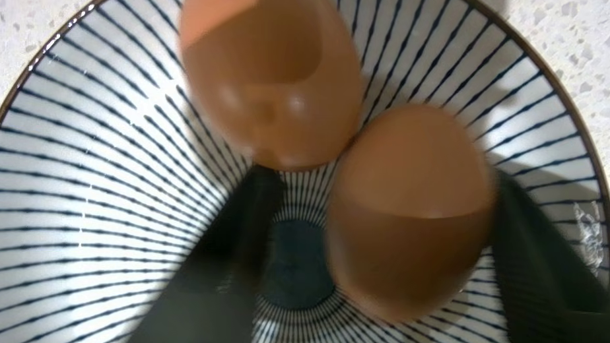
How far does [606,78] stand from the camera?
131 mm

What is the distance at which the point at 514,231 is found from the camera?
3.59 inches

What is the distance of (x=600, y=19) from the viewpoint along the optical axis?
13.1 centimetres

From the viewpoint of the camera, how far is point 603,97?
0.131 meters

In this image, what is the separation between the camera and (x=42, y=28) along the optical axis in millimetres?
157

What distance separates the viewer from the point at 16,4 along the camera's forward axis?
0.518 feet

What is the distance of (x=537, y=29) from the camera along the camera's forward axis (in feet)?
0.439
